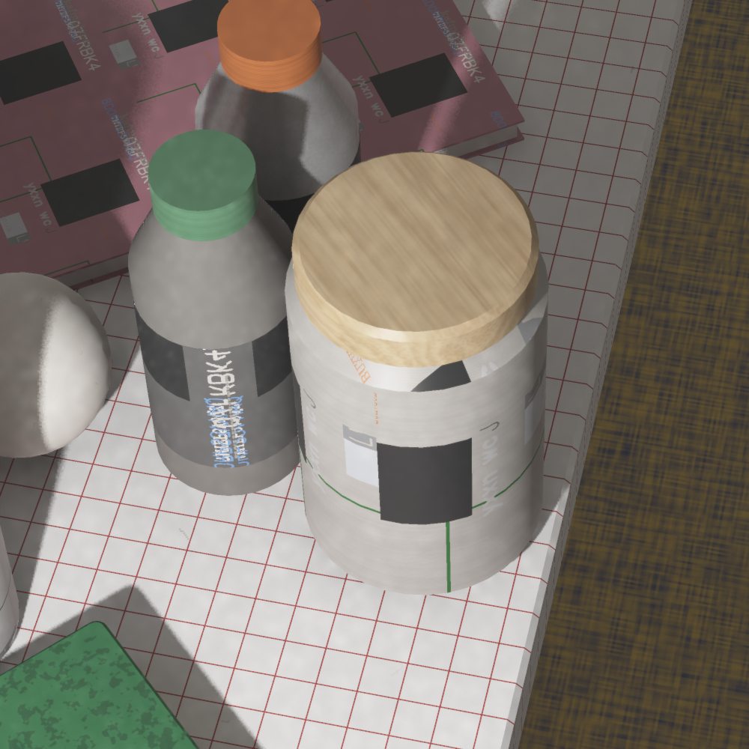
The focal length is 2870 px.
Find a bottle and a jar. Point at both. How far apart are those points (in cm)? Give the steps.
Bottle: pixel (215, 317), depth: about 81.1 cm
Jar: pixel (419, 371), depth: about 76.8 cm
Gap in the image plane: about 5.9 cm
Depth gap = 81.1 - 76.8 = 4.3 cm
Straight-line distance = sqrt(gap in the image plane^2 + depth gap^2) = sqrt(5.9^2 + 4.3^2) = 7.3 cm
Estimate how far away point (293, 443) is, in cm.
87.5
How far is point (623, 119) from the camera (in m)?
0.968
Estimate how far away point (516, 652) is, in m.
0.844
